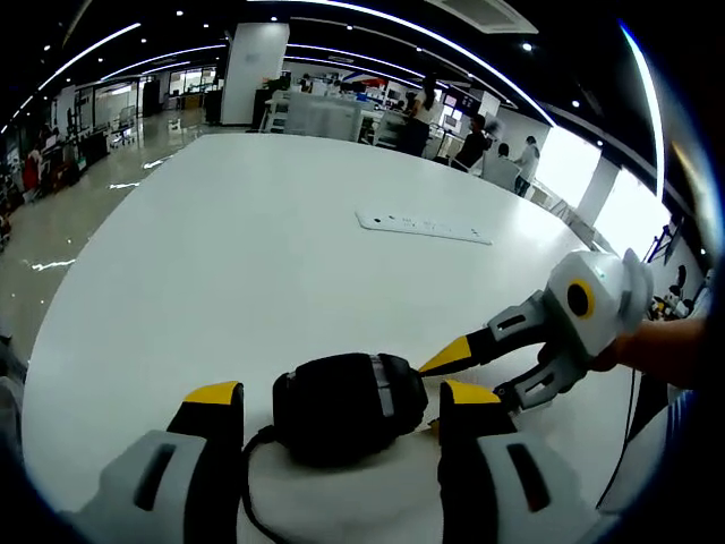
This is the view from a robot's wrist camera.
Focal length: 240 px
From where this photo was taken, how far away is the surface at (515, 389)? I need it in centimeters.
~13.5 centimeters.
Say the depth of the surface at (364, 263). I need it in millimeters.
~293 millimeters.
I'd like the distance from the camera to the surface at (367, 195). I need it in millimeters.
~452 millimeters.
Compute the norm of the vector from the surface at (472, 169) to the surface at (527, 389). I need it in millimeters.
~3099 millimeters.
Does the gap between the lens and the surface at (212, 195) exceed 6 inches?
Yes.
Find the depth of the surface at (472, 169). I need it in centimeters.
~249.9 centimeters.
